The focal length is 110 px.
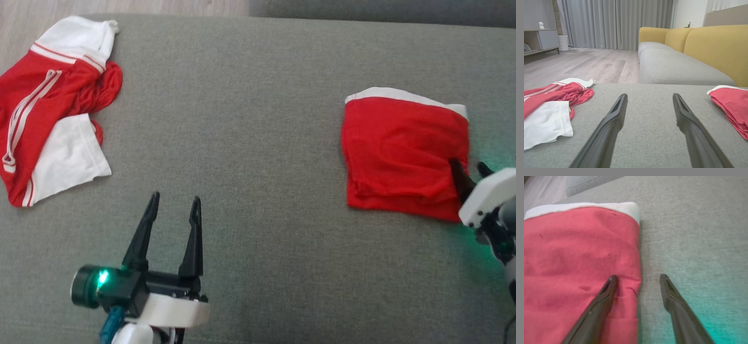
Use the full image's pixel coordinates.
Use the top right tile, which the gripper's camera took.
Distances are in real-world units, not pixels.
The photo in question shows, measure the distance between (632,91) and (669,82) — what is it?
11.53 inches

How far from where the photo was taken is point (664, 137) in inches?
8.16

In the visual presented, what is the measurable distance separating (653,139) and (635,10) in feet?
12.474

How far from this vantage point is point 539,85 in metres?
1.282

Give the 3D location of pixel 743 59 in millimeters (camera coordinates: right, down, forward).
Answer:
(670, -158, 624)

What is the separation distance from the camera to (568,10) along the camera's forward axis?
3.335 metres

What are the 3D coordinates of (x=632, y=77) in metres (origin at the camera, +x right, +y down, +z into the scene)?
(-0.034, -0.092, 1.561)

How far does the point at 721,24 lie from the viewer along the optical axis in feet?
4.065

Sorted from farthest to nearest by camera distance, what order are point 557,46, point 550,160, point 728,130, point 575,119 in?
point 557,46
point 575,119
point 728,130
point 550,160

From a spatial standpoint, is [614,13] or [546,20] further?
[614,13]

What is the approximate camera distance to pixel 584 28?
11.567 ft

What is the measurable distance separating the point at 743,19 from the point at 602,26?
338.4cm

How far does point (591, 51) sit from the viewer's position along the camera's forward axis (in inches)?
126.12

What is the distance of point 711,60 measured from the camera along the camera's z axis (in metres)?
0.936

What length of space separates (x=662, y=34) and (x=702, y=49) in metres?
1.756

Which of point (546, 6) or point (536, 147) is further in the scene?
point (546, 6)

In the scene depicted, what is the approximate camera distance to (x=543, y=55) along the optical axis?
2539mm
